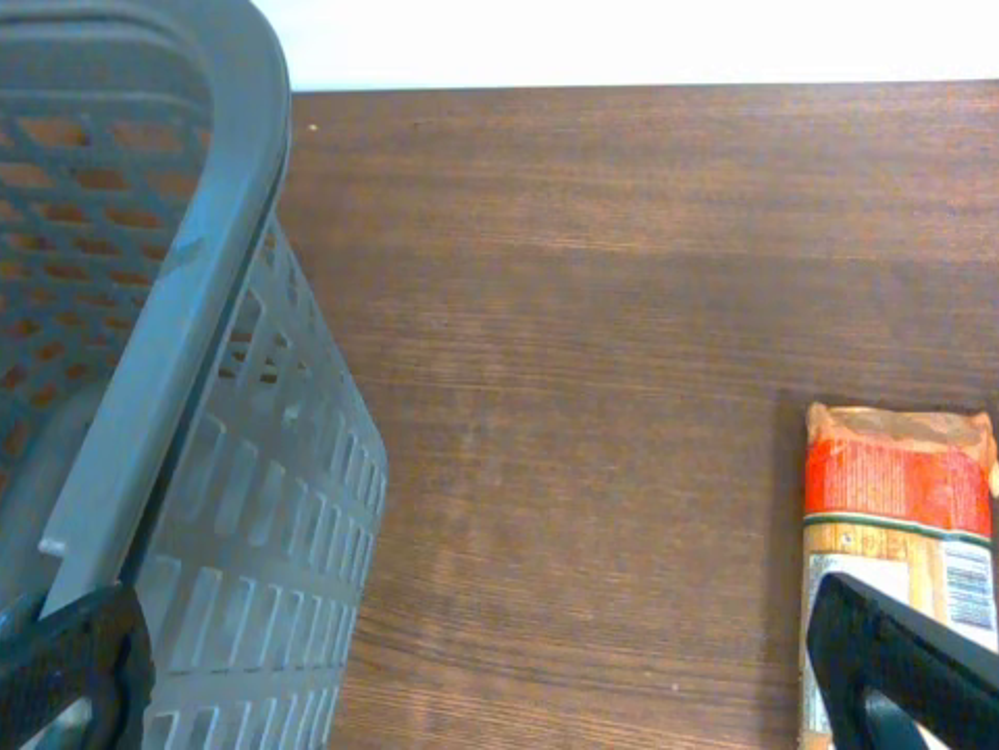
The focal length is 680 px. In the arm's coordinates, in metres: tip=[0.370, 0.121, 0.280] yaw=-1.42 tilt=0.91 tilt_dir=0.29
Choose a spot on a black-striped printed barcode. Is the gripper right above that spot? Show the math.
Black-striped printed barcode: at (964, 561)
Spot straight below the gripper: (574, 673)
Offset right in the image ≈ 0.187 m
Offset up in the image ≈ 0.048 m
Image right, in the arm's axes = (cos(yaw), sin(yaw)) = (cos(-1.42), sin(-1.42)) = (0.150, -0.989)
Image up, in the arm's axes = (-sin(yaw), cos(yaw)) = (0.989, 0.150)
Move = offset right × image right + offset up × image up = 0.187 × (0.150, -0.989) + 0.048 × (0.989, 0.150) = (0.076, -0.178) m
Target = tip + move = (0.370, 0.121) + (0.076, -0.178) = (0.446, -0.057) m
Distance to move = √(0.076² + (-0.178)²) = 0.194 m
Lined up (within 0.02 m)? 0.194 ≥ 0.02, so no
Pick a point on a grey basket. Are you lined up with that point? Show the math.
Grey basket: at (94, 315)
Spot straight below the gripper: (574, 673)
Offset right in the image ≈ -0.260 m
Offset up in the image ≈ 0.184 m
Image right, in the arm's axes = (cos(yaw), sin(yaw)) = (cos(-1.42), sin(-1.42)) = (0.150, -0.989)
Image up, in the arm's axes = (-sin(yaw), cos(yaw)) = (0.989, 0.150)
Move = offset right × image right + offset up × image up = -0.260 × (0.150, -0.989) + 0.184 × (0.989, 0.150) = (0.143, 0.285) m
Target = tip + move = (0.370, 0.121) + (0.143, 0.285) = (0.513, 0.406) m
Distance to move = √(0.143² + 0.285²) = 0.319 m
Lined up (within 0.02 m)? 0.319 ≥ 0.02, so no
